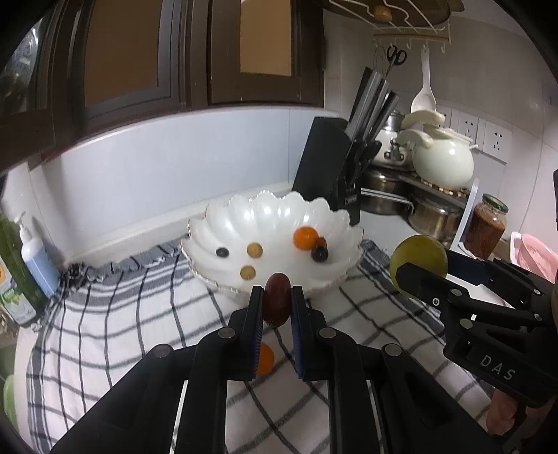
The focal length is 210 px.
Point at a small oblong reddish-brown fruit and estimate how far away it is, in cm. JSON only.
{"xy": [276, 306], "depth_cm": 11.0}
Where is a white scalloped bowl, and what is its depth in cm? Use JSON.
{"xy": [268, 219], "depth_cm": 44.1}
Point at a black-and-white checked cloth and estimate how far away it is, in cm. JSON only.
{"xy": [130, 306], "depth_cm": 27.0}
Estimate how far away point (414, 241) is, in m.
0.133
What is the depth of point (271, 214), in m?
0.443
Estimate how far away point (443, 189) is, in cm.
35.0
